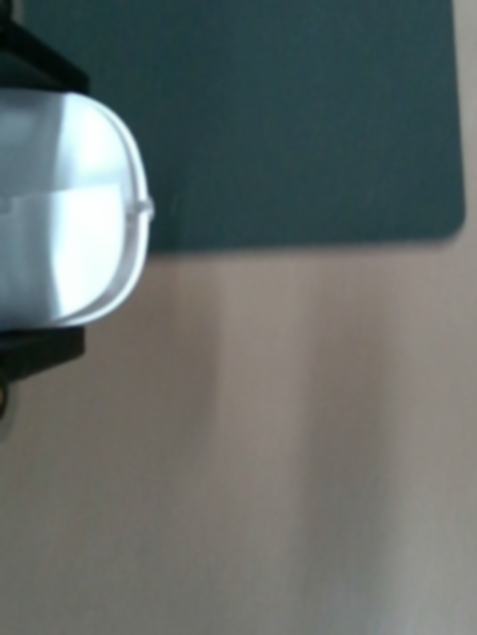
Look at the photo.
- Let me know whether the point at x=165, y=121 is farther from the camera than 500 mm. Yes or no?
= no
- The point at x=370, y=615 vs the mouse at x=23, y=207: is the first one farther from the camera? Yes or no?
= yes
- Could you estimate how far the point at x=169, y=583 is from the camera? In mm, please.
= 254
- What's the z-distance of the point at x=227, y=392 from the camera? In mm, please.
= 245
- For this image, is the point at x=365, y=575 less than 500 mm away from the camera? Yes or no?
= yes
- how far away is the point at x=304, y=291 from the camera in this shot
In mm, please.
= 236
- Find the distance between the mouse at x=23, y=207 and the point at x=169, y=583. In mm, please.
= 171
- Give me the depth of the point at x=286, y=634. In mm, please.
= 244
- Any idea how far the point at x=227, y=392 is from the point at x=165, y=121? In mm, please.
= 104
